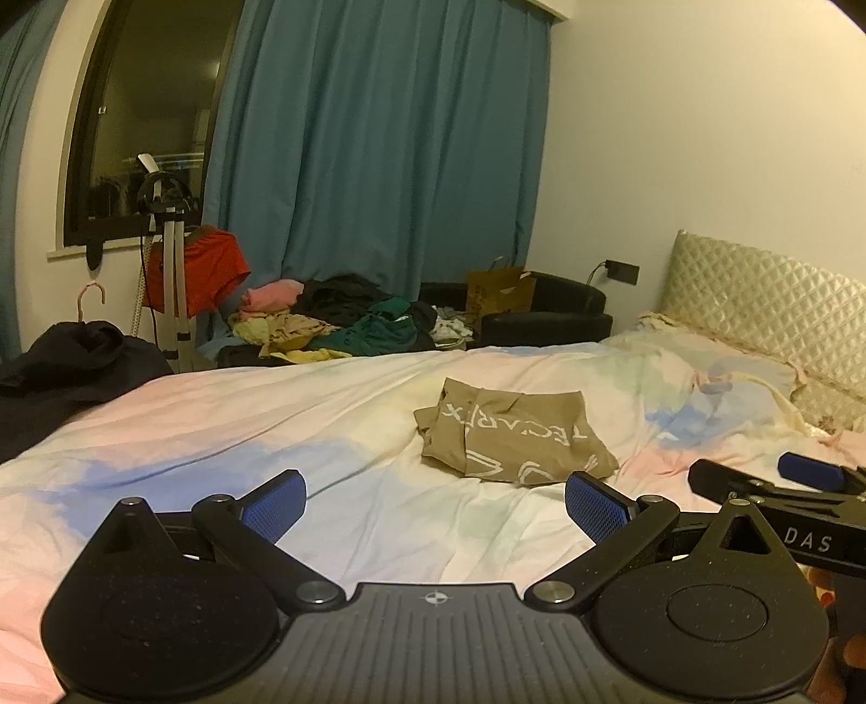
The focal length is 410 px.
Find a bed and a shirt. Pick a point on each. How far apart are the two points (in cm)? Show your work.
Bed: pixel (217, 434), depth: about 50.3 cm
Shirt: pixel (514, 436), depth: about 54.3 cm
Offset in the image plane: about 41.2 cm
Depth offset = 54.3 - 50.3 = 4.0 cm
Straight-line distance = sqrt(offset in the image plane^2 + depth offset^2) = sqrt(41.2^2 + 4.0^2) = 41.4 cm
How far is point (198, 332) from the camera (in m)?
1.287
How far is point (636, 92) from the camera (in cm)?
133.1
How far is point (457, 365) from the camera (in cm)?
82.3
